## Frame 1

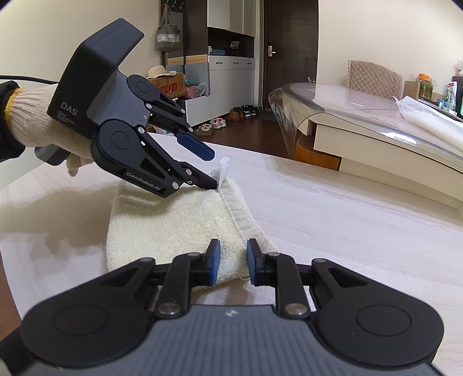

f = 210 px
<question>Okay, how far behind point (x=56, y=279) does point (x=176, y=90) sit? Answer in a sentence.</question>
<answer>The range offset of point (x=176, y=90) beyond point (x=56, y=279) is 1.805 m.</answer>
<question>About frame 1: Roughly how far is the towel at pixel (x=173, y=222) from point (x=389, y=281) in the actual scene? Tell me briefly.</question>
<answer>Straight-line distance, the towel at pixel (x=173, y=222) to point (x=389, y=281): 0.192 m.</answer>
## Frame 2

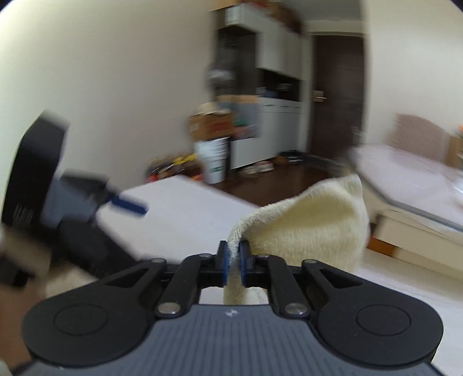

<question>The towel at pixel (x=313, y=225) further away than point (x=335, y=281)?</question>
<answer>yep</answer>
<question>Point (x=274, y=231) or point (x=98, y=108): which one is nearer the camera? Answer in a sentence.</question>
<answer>Out of point (x=274, y=231) and point (x=98, y=108), closest to the camera is point (x=274, y=231).</answer>
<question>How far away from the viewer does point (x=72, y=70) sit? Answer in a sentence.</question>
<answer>Point (x=72, y=70) appears at a camera distance of 1.072 m.</answer>
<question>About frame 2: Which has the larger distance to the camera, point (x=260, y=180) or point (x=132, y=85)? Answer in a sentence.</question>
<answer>Out of point (x=260, y=180) and point (x=132, y=85), the one further from the camera is point (x=260, y=180).</answer>
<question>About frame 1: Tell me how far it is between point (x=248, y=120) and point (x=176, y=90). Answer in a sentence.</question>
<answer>The direct distance between point (x=248, y=120) and point (x=176, y=90) works out to 1.196 m.</answer>
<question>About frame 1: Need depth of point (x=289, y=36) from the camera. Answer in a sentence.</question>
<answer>In camera coordinates, point (x=289, y=36) has a depth of 2.597 m.</answer>
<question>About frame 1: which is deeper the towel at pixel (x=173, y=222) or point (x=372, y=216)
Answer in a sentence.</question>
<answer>Depth comparison of the towel at pixel (x=173, y=222) and point (x=372, y=216): the farther is point (x=372, y=216).</answer>
